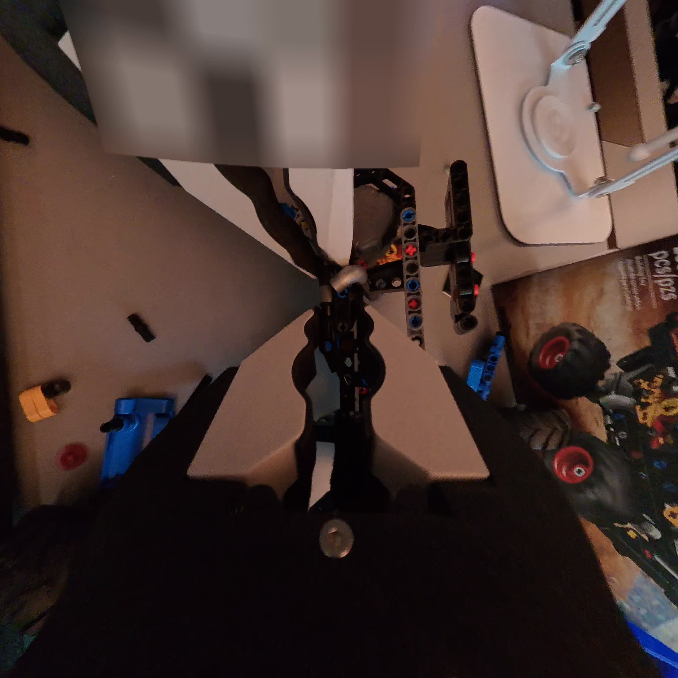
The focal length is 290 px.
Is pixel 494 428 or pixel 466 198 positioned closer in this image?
pixel 494 428

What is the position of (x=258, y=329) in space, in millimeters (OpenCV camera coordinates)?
(-50, -6, 180)

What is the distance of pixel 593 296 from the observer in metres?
0.19

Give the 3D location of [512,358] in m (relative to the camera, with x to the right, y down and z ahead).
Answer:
(0.148, 0.016, 0.248)

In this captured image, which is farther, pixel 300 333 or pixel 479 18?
pixel 479 18

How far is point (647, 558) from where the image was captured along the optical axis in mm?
191

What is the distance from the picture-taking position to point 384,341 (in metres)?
0.11

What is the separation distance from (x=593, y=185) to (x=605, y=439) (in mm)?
246

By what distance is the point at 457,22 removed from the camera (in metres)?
0.26

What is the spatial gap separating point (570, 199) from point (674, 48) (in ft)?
7.37

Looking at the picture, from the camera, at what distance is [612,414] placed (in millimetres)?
190

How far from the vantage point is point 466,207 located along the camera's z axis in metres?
0.13

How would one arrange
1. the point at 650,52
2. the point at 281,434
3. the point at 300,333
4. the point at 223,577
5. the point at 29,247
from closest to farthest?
1. the point at 223,577
2. the point at 281,434
3. the point at 300,333
4. the point at 29,247
5. the point at 650,52

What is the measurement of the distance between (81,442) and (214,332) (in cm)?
8.2

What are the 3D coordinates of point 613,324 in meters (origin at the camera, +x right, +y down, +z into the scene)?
(0.170, -0.009, 0.179)

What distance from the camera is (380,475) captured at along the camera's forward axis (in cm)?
7.7

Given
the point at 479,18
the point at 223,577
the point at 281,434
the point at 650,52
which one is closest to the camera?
the point at 223,577

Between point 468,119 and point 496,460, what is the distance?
30.4 cm

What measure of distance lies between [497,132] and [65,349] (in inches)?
14.29

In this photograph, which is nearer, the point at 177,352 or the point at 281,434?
the point at 281,434

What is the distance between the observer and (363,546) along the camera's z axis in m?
0.05

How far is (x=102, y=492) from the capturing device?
0.14 metres

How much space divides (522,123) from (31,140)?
0.37m
